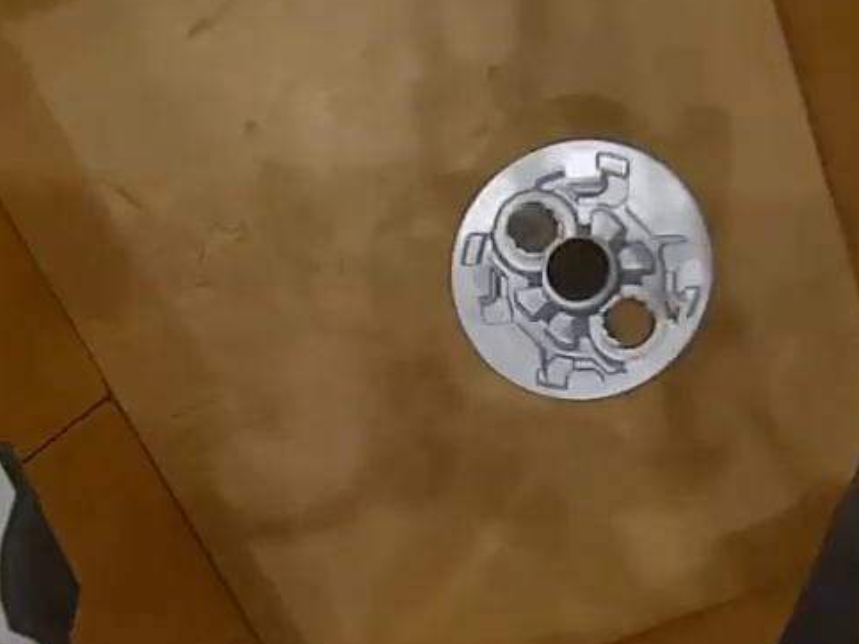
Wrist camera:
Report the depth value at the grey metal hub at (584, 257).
20 centimetres
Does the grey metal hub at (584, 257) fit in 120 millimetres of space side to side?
yes
